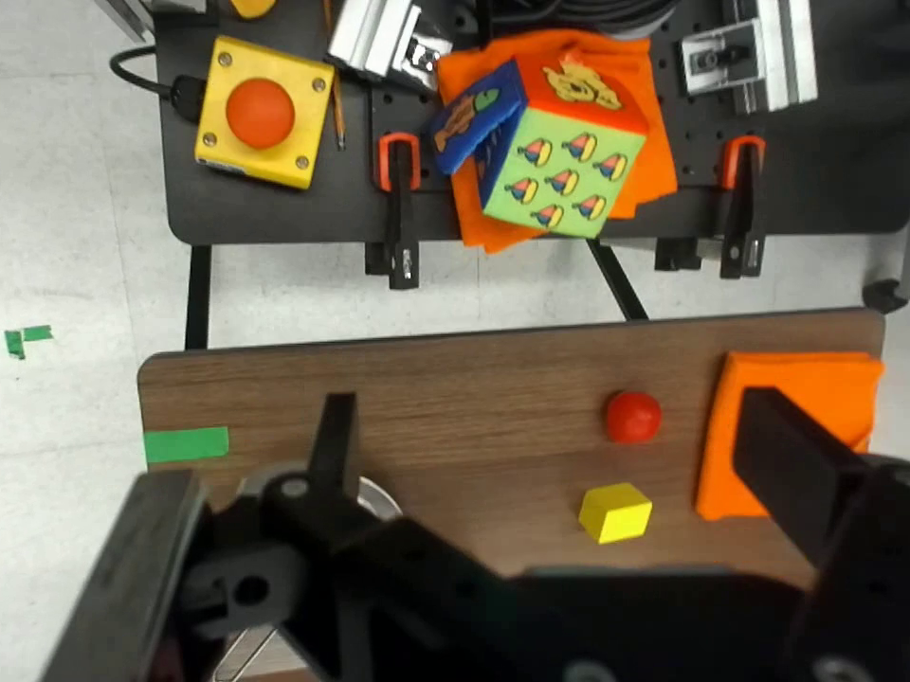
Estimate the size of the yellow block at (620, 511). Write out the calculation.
True span ≈ 6.3 cm
Endpoints: (578, 519), (651, 506)
Apparent span = √((651 - 578)² + (519 - 506)²) = 74 px
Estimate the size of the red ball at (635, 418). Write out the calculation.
True span ≈ 4.3 cm
Endpoints: (606, 418), (661, 418)
Apparent span = 661 - 606 = 55 px
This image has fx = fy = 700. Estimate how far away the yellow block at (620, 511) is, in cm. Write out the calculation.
Distance = focal length × true span / apparent span = 700 × 6.3 / 74 = 59.6 cm
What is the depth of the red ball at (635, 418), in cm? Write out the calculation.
Distance = focal length × true span / apparent span = 700 × 4.3 / 55 = 54.7 cm
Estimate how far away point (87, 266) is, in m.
1.17
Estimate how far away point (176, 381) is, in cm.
51.7
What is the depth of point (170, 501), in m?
0.11
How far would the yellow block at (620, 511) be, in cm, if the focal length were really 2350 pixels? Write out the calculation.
Distance = focal length × true span / apparent span = 2350 × 6.3 / 74 = 200.1 cm
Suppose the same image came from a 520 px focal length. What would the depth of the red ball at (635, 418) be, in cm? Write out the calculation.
Distance = focal length × true span / apparent span = 520 × 4.3 / 55 = 40.7 cm
